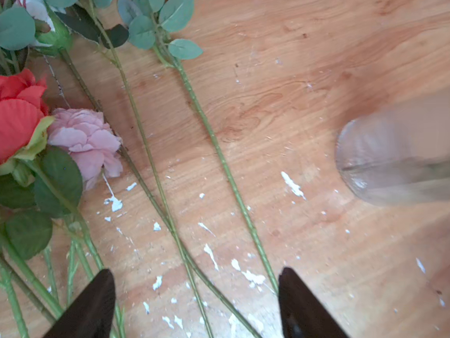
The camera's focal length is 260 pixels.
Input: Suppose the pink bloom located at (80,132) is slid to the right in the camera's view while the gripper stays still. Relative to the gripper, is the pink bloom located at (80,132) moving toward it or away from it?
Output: toward it
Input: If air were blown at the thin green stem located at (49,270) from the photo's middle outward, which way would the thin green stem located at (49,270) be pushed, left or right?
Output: left
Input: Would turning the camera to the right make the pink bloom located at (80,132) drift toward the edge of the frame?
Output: yes
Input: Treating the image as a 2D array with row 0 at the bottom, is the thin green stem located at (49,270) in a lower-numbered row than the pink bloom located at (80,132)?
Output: yes
